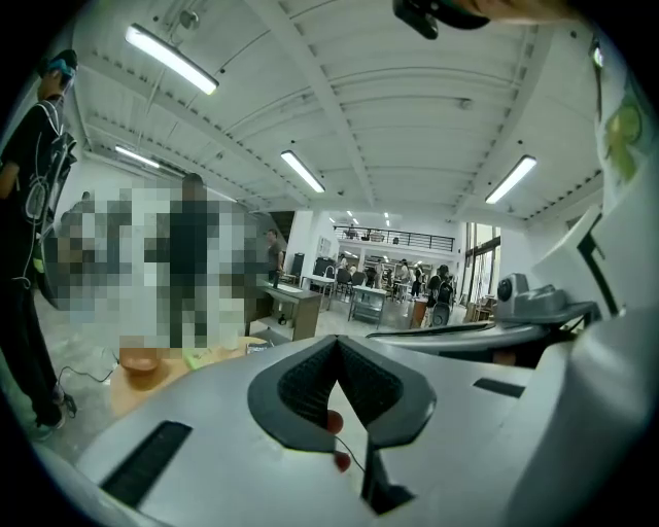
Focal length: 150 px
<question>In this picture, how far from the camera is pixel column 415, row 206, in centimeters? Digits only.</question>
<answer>318.2</answer>
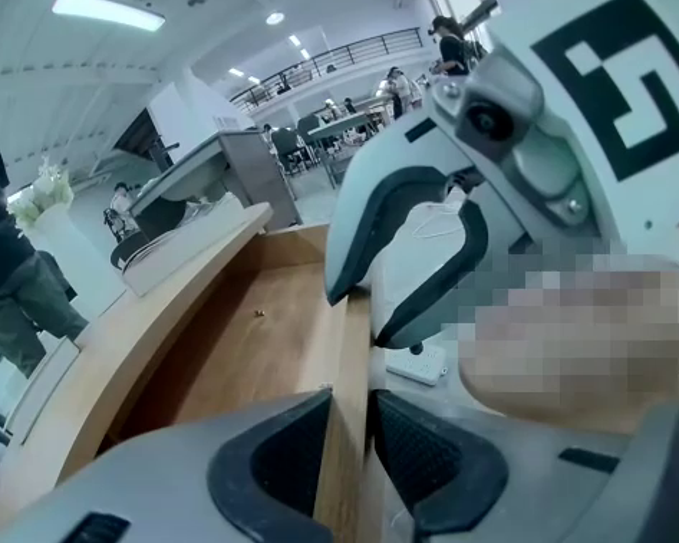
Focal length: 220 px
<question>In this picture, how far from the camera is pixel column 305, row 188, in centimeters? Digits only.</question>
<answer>321.8</answer>
